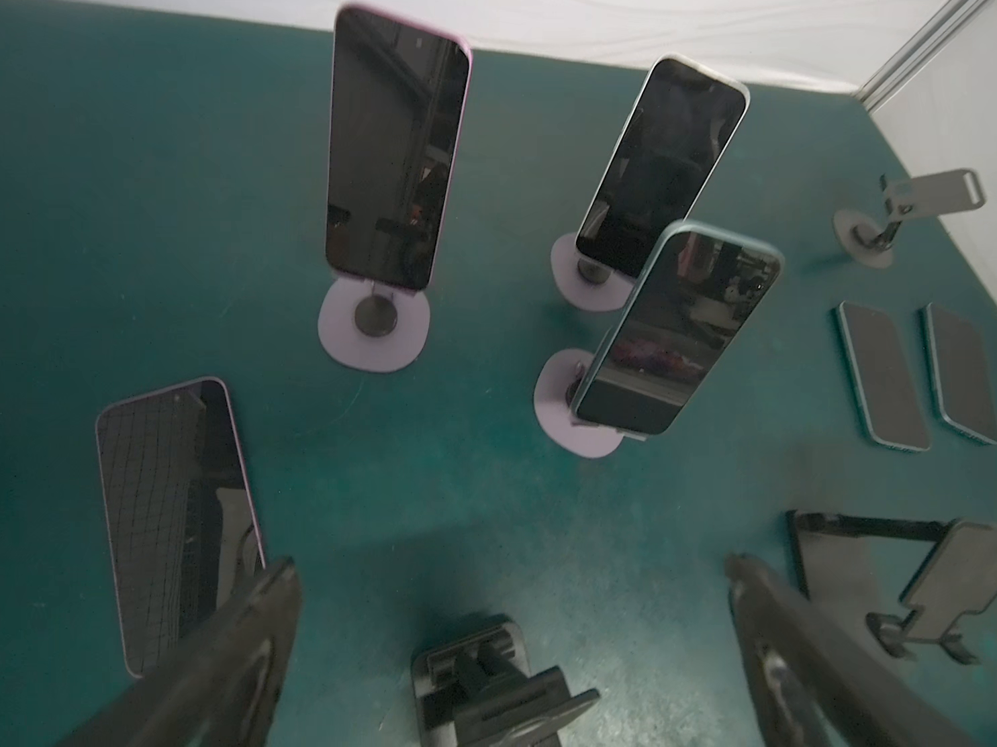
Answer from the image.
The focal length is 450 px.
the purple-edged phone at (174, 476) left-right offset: Left: 0.21 m
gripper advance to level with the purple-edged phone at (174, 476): 0.14 m
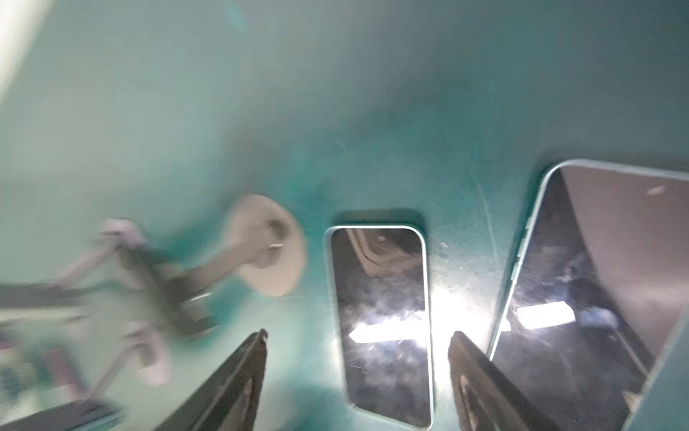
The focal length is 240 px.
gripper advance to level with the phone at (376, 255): 0.08 m
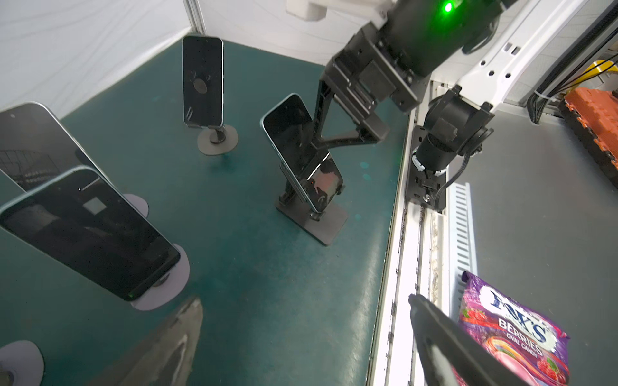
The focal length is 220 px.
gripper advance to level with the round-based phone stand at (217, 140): 0.38 m
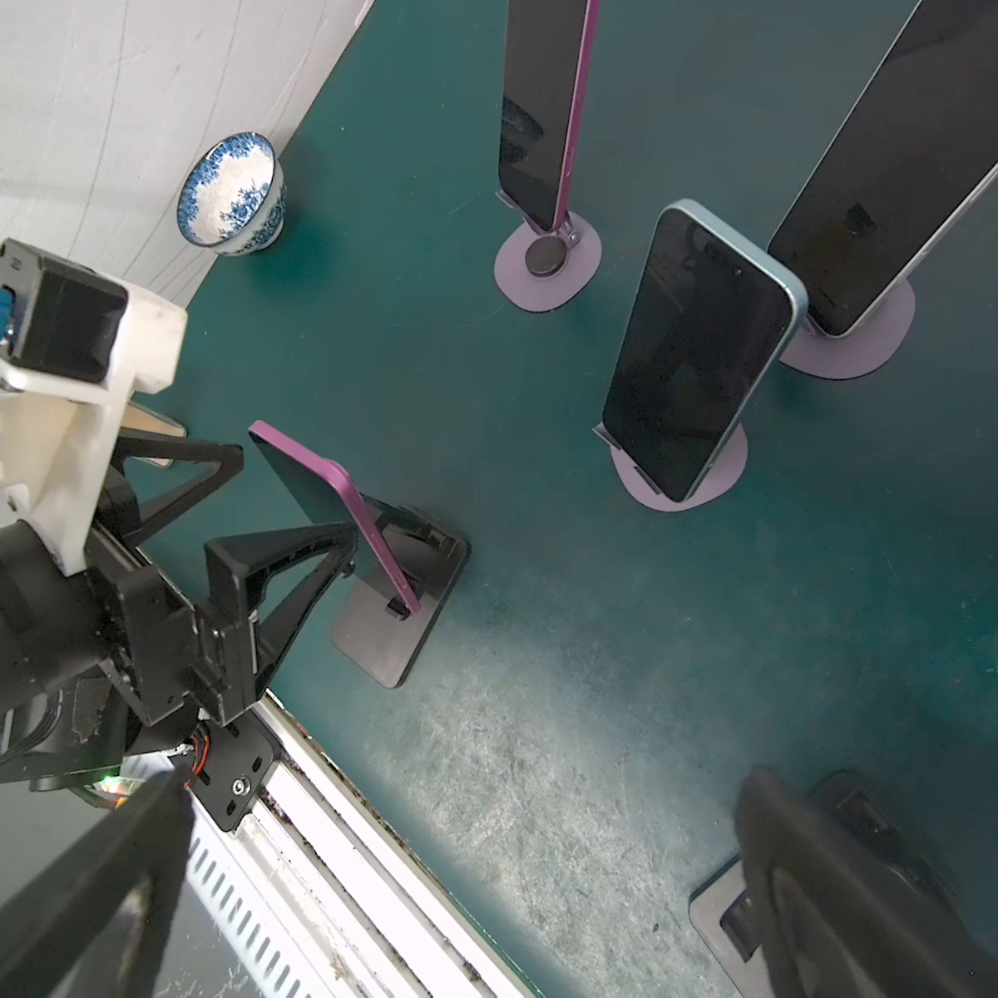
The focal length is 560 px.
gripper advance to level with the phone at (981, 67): 0.21 m
